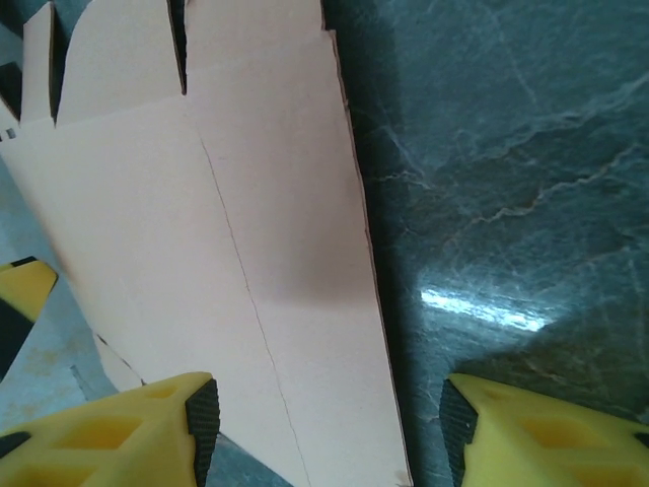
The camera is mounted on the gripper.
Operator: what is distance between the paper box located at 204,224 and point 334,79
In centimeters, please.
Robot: Around 7 centimeters
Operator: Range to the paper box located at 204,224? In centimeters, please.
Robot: Around 13 centimeters
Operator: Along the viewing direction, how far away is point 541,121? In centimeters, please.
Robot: Around 6 centimeters
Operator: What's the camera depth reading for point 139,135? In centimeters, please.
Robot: Around 14 centimeters
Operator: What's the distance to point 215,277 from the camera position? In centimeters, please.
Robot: Around 14 centimeters
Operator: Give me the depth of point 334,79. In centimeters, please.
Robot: Around 8 centimeters
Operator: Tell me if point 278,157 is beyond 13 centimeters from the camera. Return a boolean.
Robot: False
